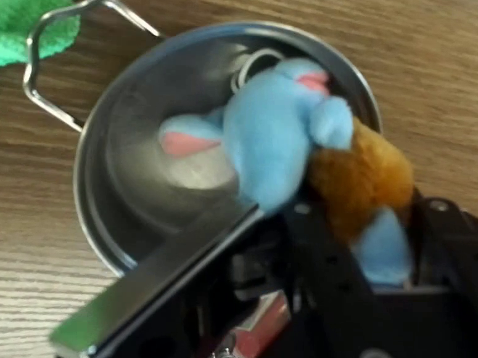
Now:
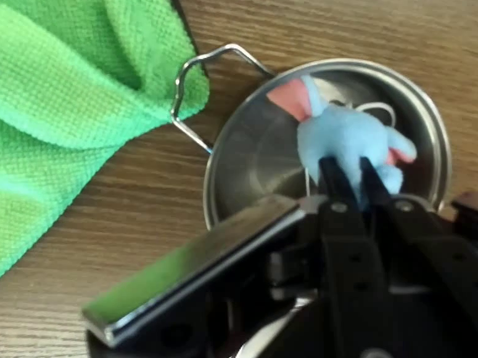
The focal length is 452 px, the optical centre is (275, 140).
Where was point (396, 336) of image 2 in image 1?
on the gripper
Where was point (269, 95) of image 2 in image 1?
moved
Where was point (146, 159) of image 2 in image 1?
[2, 108]
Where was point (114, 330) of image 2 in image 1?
on the gripper
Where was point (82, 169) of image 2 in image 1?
out of view
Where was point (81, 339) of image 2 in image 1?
out of view
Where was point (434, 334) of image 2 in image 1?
on the gripper
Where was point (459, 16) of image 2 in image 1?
out of view
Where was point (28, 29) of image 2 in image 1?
out of view
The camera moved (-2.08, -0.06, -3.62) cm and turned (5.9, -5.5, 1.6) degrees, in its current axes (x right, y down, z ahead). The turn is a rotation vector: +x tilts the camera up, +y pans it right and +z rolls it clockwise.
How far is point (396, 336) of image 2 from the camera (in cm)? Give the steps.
Match in image 1: it moves with the camera, so can't triangulate
Estimated depth ≈ 7.9 cm
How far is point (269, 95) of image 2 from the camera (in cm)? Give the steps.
Match in image 1: it moved, so can't triangulate
Estimated depth ≈ 19.1 cm
